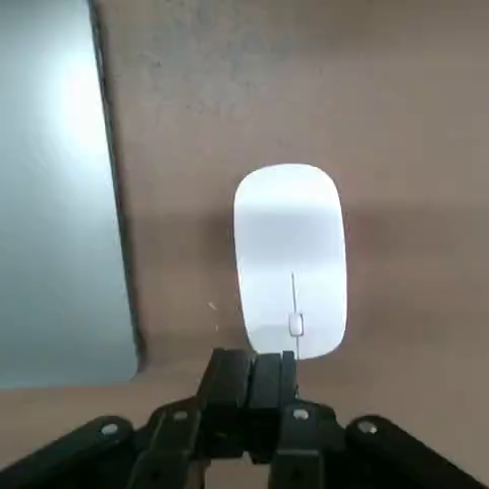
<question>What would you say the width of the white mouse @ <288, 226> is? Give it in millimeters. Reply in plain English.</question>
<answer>Roughly 59 millimetres.</answer>
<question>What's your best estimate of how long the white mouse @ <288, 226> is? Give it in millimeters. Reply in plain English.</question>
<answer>I make the white mouse @ <288, 226> about 107 millimetres.</answer>
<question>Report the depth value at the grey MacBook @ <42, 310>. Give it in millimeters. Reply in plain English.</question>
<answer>The depth is 221 millimetres.</answer>
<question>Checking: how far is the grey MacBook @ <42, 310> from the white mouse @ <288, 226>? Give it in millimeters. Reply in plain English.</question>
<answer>I get 147 millimetres.</answer>
